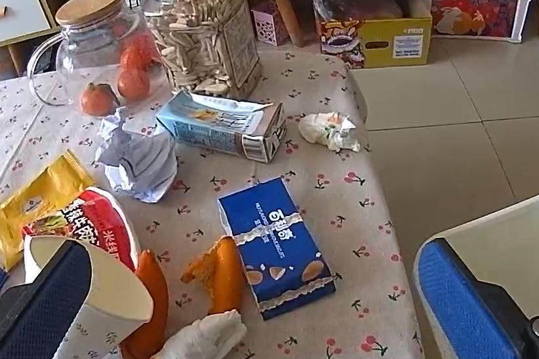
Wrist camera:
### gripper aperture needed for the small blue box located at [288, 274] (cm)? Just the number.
5.3

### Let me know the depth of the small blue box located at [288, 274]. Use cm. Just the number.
27.2

